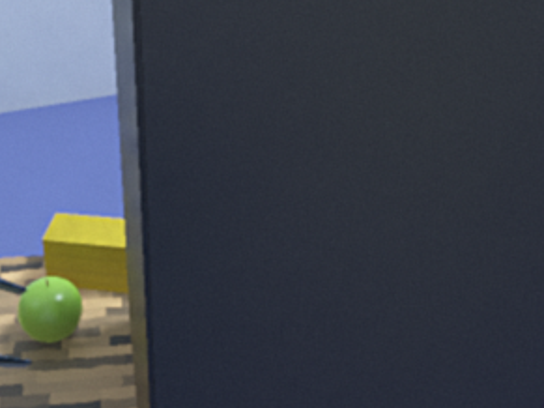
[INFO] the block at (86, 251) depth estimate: 40.9 inches
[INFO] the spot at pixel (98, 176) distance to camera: 107.4 inches
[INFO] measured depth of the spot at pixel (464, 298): 19.3 inches
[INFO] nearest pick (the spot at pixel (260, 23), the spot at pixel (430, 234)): the spot at pixel (260, 23)
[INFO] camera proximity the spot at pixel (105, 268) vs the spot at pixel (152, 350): the spot at pixel (152, 350)
